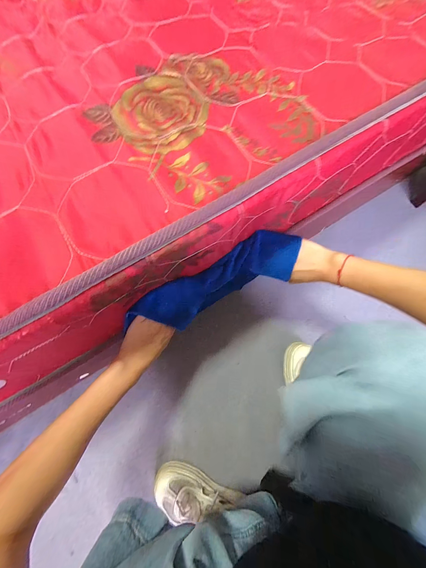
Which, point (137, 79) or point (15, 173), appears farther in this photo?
point (137, 79)

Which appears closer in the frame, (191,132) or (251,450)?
(191,132)

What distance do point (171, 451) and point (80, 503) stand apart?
230 mm

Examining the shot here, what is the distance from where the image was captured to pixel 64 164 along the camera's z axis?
0.954 feet

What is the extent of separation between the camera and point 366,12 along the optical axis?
0.39 m

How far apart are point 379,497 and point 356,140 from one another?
0.43 m

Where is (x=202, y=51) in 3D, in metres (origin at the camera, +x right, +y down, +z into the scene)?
(-0.017, -0.381, 0.363)

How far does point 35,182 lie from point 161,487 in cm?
62.5

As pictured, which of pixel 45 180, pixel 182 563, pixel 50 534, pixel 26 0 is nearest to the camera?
pixel 182 563

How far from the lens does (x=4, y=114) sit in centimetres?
32.5

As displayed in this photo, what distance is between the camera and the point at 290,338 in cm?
63.9

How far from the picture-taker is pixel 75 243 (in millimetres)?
258

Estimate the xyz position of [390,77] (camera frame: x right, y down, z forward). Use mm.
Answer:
(271, -316, 337)

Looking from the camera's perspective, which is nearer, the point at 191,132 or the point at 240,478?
the point at 191,132

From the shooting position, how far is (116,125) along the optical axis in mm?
307

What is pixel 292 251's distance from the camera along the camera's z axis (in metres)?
0.40

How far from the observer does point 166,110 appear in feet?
1.03

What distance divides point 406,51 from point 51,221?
59.5cm

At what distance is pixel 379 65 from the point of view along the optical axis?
0.35m

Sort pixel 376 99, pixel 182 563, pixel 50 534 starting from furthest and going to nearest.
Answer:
pixel 50 534 → pixel 376 99 → pixel 182 563

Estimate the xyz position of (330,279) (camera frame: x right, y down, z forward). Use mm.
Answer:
(206, -8, 387)

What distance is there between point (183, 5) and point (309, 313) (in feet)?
2.42

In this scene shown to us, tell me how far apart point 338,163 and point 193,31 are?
1.125 ft
